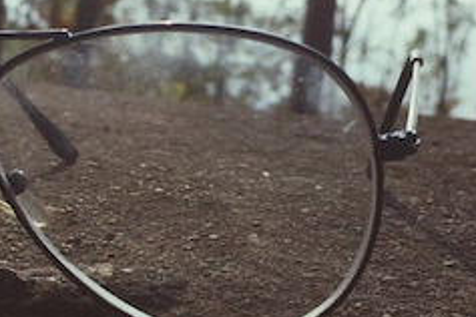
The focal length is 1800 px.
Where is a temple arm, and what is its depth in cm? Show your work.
Location: (396, 101)
Opposite edges: (394, 159), (414, 51)
Size in pixels = √((414 − 394)² + (159 − 51)²) = 110 px
Real size ≈ 1.6 cm
Distance = focal length × real size ÷ size in pixels = 1800 × 1.6 ÷ 110 = 26.2 cm
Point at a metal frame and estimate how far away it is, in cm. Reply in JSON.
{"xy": [51, 133], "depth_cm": 30.4}
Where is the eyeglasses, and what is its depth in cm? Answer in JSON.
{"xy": [57, 147], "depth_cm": 30.5}
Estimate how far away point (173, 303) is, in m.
0.272
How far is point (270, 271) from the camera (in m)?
0.277
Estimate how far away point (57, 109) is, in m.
0.307
